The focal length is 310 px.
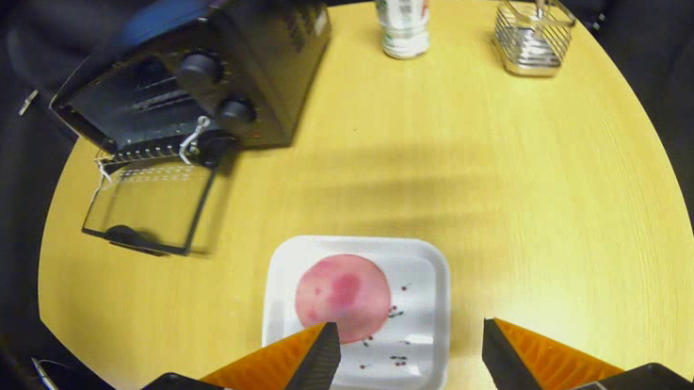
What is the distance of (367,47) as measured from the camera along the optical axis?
0.40 metres

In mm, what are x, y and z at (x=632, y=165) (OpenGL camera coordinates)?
(291, 39, -217)

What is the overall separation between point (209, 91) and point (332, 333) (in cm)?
23.8

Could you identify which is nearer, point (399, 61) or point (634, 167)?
point (634, 167)

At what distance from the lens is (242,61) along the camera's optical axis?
220 mm

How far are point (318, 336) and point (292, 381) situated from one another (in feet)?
0.14

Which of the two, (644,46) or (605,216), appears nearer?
(605,216)

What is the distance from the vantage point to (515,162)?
0.26m

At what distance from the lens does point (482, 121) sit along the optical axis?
290 millimetres

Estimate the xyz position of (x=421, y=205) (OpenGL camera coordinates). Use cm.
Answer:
(6.5, -1.1, -26.6)

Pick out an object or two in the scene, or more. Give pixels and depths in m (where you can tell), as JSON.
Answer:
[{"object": "wire basket", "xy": [534, 34]}, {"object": "black toaster oven", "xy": [206, 72], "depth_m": 0.207}, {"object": "wooden table", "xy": [536, 189], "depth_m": 0.241}, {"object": "white square plate", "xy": [418, 293], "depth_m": 0.232}]

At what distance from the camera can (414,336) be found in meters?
0.22

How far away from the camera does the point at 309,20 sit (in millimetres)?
318

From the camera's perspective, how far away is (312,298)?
25.4cm

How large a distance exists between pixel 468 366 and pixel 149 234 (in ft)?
1.29

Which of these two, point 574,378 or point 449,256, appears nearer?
point 574,378

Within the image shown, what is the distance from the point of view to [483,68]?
1.082 ft

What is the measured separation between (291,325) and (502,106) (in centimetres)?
33.0
